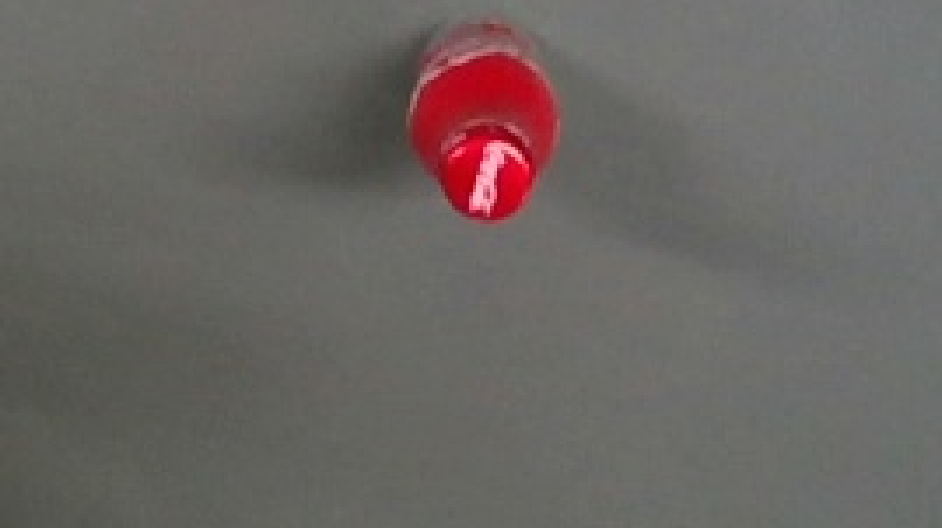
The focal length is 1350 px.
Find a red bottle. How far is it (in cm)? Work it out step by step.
Position in the image: (485, 103)
Edges: (411, 122), (558, 122)
Size in the image = 558 - 411 = 147 px
Actual size: about 4.9 cm
Depth = focal length * actual size / size in the image = 1350 * 4.9 / 147 = 45.0 cm
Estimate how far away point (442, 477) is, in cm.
62.5
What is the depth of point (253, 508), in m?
0.63
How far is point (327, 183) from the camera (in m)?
0.60
